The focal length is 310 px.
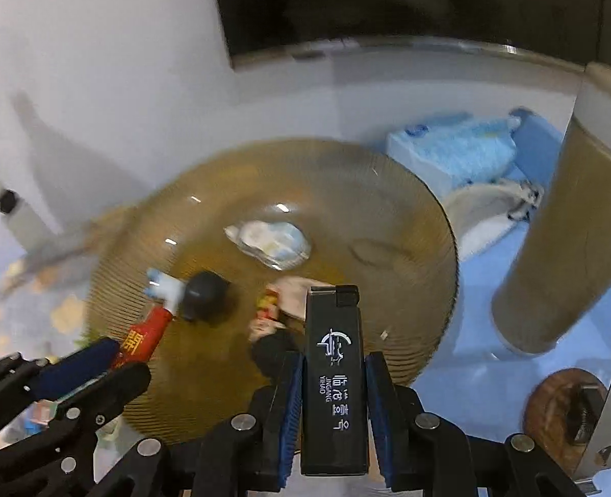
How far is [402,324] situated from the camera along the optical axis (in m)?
0.202

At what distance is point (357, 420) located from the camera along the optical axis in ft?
0.314

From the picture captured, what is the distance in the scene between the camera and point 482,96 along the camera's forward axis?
0.352m

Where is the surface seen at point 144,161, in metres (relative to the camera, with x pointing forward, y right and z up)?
(0.359, -0.208, 0.116)

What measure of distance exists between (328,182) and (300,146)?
0.043m

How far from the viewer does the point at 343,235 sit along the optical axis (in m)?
0.280

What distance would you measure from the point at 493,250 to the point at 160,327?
0.281 m

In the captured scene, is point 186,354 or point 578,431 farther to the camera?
point 186,354

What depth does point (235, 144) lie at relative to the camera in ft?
1.222

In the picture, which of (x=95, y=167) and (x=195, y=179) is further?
(x=95, y=167)

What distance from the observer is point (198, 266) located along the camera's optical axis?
0.284m

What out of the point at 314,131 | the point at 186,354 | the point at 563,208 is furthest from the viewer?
the point at 314,131

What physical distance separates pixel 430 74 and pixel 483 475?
0.407 m

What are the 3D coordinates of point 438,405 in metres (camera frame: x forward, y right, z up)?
(0.179, 0.089, -0.105)

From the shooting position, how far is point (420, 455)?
0.064 m

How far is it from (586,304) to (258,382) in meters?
0.225

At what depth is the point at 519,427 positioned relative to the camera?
0.506 feet

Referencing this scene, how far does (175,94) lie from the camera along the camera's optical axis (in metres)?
0.310

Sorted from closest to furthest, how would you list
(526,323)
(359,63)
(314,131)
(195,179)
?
(526,323)
(195,179)
(359,63)
(314,131)

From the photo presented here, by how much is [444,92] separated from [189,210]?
0.342 meters

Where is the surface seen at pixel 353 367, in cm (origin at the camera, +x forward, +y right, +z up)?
(10.9, 1.7, -4.3)

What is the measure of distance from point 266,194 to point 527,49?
11.97 inches

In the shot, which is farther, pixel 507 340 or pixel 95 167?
pixel 95 167
